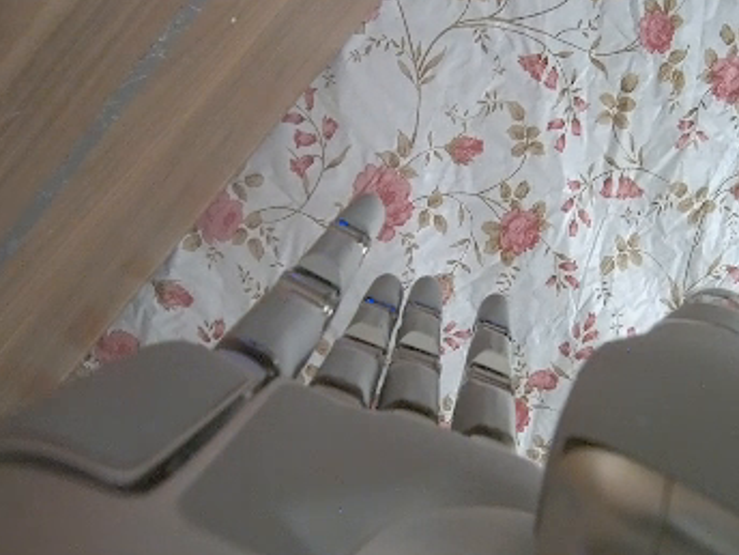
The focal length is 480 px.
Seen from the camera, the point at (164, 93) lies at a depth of 38 centimetres.
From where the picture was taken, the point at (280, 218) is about 62 centimetres away.
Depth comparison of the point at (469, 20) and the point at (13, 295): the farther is the point at (469, 20).
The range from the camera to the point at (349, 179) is 61 centimetres.
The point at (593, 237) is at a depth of 59 centimetres.
